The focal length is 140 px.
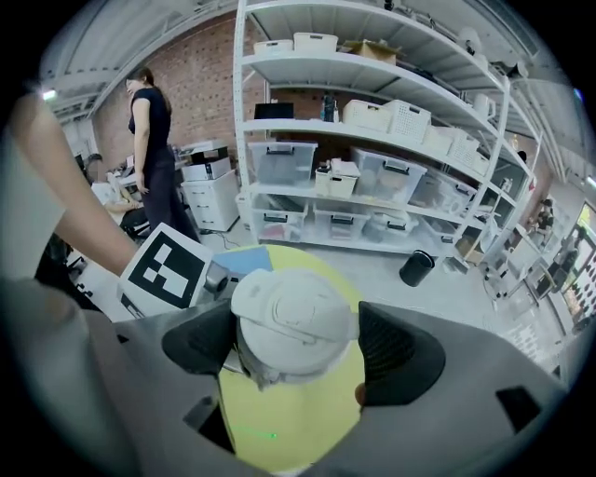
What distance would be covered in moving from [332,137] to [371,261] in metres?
1.270

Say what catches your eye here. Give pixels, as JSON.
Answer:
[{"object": "lid", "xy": [292, 312]}]

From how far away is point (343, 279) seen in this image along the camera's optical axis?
348mm

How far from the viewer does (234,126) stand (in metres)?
1.260

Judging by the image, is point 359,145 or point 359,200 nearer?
point 359,200

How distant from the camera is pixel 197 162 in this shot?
1.154m

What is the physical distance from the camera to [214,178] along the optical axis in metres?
1.173

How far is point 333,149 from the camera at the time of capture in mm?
1264

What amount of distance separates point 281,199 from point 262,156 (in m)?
0.586

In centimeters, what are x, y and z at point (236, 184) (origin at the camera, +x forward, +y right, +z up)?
(159.1, -76.3, 61.8)

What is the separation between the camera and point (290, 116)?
867 millimetres

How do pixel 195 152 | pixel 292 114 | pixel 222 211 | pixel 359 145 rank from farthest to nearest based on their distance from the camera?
1. pixel 222 211
2. pixel 359 145
3. pixel 195 152
4. pixel 292 114

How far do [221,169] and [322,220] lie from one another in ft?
3.682

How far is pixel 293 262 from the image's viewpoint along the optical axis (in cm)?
38.2

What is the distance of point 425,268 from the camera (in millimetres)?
919

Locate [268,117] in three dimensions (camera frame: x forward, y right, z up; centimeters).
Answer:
(87.0, -22.5, 88.6)

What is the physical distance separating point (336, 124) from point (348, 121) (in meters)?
0.119

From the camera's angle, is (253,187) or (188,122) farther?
(188,122)
